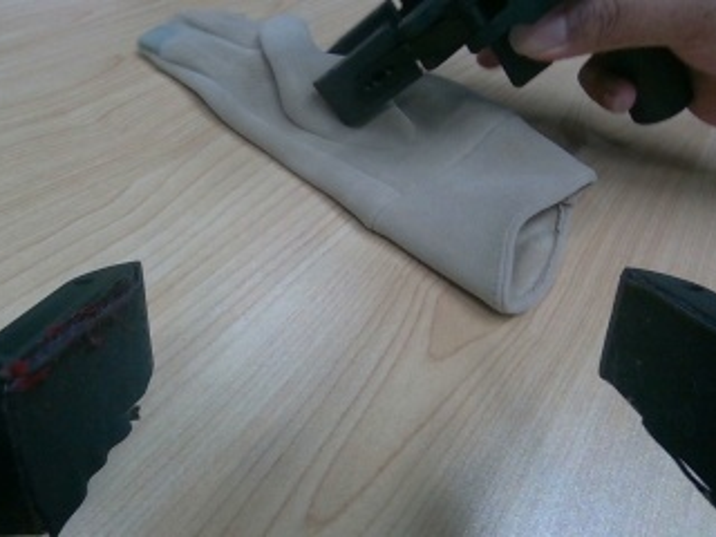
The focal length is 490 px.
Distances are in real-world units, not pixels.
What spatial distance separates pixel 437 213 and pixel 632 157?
128 millimetres

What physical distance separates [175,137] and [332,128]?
0.226ft

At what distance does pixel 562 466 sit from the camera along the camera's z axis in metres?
0.13

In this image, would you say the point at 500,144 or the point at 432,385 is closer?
the point at 432,385

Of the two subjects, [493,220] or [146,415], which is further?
[493,220]

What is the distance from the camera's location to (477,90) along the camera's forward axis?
0.27m

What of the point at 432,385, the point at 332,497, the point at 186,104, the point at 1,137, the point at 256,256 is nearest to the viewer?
the point at 332,497

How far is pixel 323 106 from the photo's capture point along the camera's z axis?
0.20m

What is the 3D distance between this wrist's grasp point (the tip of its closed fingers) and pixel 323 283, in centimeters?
5.0

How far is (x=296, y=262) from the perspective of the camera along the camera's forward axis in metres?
0.17

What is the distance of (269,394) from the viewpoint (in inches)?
5.13

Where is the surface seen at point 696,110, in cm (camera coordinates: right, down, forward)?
(13.9, -6.5, 20.6)

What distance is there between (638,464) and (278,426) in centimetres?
9.5

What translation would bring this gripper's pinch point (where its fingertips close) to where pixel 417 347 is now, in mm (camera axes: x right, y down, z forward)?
(14, 18, 35)

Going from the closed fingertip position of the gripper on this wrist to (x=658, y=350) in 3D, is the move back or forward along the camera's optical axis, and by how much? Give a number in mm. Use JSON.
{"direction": "back", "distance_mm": 32}

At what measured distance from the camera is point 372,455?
0.12 meters

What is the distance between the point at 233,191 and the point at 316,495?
0.12 m

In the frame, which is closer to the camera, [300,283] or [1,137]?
[300,283]

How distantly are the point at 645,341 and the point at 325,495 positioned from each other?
0.251 feet

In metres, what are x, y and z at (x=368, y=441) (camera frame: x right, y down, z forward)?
(0.002, 0.045, 0.125)

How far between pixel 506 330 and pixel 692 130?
0.19 m

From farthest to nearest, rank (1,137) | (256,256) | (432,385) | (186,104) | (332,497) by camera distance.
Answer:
1. (186,104)
2. (1,137)
3. (256,256)
4. (432,385)
5. (332,497)

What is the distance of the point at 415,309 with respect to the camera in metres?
0.16

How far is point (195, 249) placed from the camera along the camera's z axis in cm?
16.3

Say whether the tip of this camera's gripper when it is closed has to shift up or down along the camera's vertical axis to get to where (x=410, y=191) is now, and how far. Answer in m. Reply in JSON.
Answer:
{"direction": "up", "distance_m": 0.035}

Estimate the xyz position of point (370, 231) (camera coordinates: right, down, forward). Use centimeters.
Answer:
(0.4, -1.4, 18.1)

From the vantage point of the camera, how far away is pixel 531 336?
157mm
